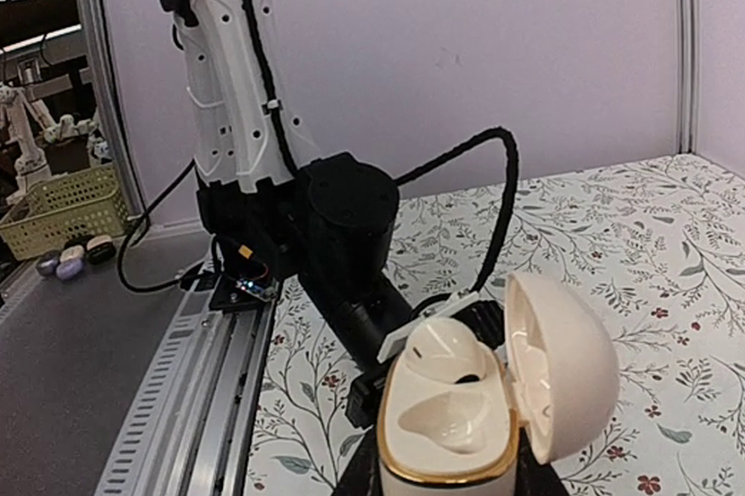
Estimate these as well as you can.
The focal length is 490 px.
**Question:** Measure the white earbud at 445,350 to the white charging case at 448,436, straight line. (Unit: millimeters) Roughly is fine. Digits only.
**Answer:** 19

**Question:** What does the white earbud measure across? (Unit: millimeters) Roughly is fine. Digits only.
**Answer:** 15

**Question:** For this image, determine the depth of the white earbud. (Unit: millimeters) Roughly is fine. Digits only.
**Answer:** 87

